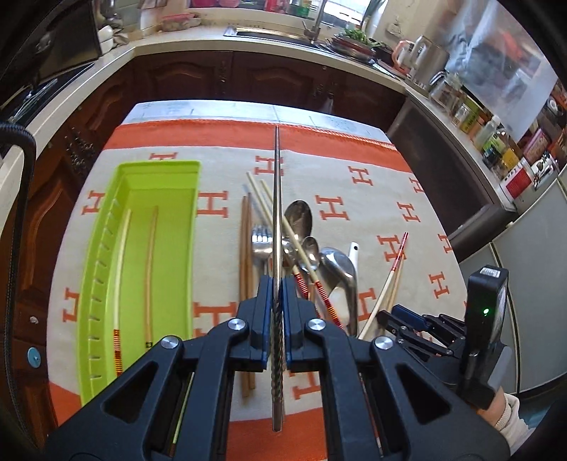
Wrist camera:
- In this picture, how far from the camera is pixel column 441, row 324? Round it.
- 0.18 meters
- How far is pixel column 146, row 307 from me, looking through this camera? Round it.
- 0.19 meters
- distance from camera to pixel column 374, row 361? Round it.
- 0.06 meters
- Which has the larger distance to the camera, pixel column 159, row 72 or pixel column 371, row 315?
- pixel column 159, row 72
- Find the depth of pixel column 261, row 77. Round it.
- 0.66 meters
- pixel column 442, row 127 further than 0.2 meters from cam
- yes
